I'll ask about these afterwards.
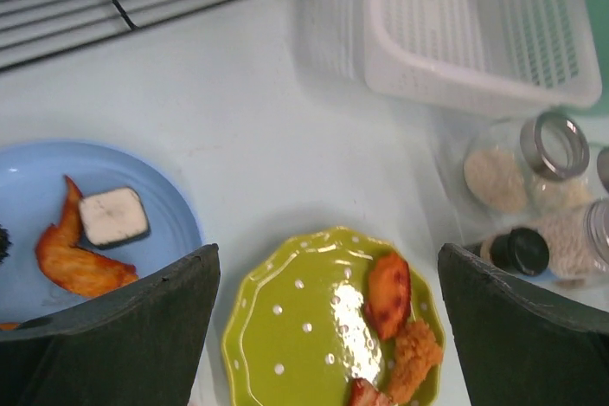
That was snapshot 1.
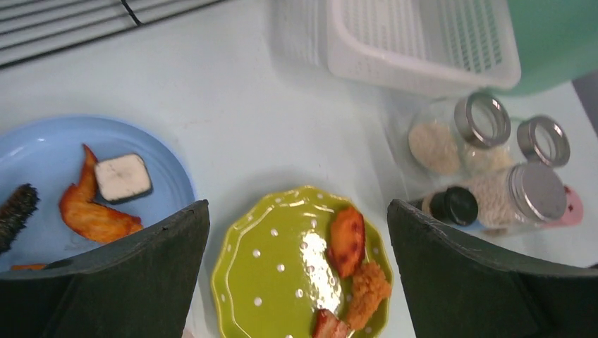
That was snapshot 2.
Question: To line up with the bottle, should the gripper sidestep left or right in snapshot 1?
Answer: right

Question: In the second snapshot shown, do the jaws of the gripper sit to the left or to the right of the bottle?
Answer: left

